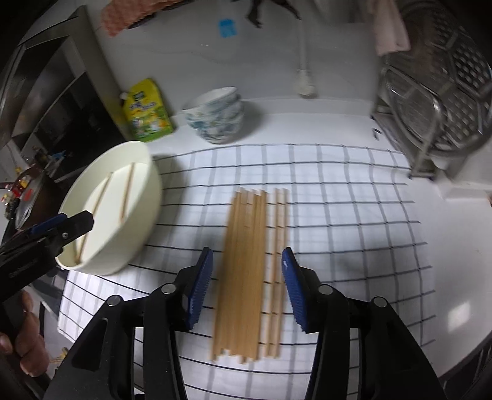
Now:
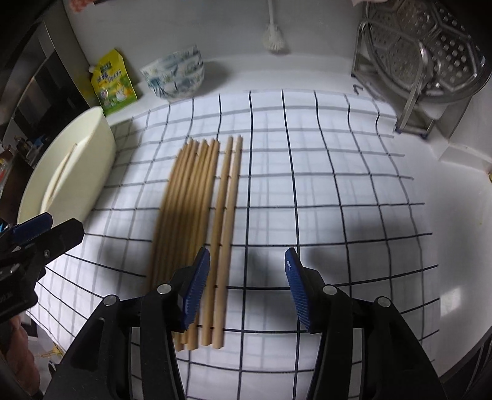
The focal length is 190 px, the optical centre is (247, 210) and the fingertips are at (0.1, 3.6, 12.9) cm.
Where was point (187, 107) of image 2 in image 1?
[233, 153]
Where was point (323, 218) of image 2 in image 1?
[350, 260]
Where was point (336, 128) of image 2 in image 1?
[361, 181]
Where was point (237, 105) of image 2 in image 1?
[280, 158]
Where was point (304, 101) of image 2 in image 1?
[336, 157]
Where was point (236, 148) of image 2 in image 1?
[283, 200]
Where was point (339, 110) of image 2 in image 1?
[363, 164]
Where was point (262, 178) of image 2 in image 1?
[305, 229]
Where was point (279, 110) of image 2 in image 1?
[315, 164]
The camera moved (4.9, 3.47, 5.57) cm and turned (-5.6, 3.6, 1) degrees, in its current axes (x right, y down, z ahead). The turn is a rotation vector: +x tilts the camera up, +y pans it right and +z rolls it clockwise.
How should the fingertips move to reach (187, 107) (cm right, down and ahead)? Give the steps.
Same point in image 1: (233, 153)
Lens distortion: too large to triangulate
Depth ≈ 26.7 cm
Right of the camera ≈ -9.8 cm
Down from the camera ≈ -16.8 cm
Offset = (right, down, depth) − fingertips = (-9.8, -16.8, 26.7) − (0.1, 3.6, 12.9) = (-9.9, -20.4, 13.8) cm
Between the fingers? no
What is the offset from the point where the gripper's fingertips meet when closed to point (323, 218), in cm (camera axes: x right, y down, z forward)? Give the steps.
Same point in image 1: (350, 260)
Lens distortion: too large to triangulate
Depth ≈ 17.5 cm
Right of the camera ≈ 7.4 cm
Down from the camera ≈ 0.8 cm
Offset = (right, down, depth) − fingertips = (7.4, 0.8, 17.5) − (0.1, 3.6, 12.9) = (7.3, -2.8, 4.6) cm
Between the fingers? no
